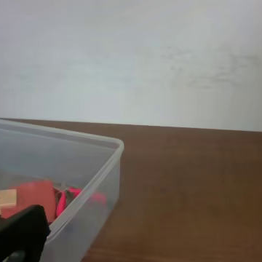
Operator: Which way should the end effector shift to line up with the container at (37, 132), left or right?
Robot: left
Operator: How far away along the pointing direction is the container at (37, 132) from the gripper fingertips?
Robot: 26.6 cm
